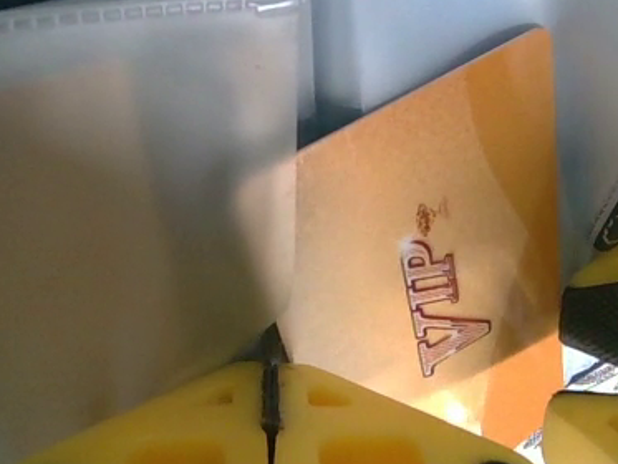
[request] what sideways move puts the gripper in line with the orange VIP card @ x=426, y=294?
[reply] Should be 24mm right.
[request] Give me the range from the camera to the orange VIP card.
[reply] 100mm from the camera.
[request] how far up or down should you move the gripper, in its own frame, to line up on the orange VIP card?
[reply] 9mm up in the tool frame.
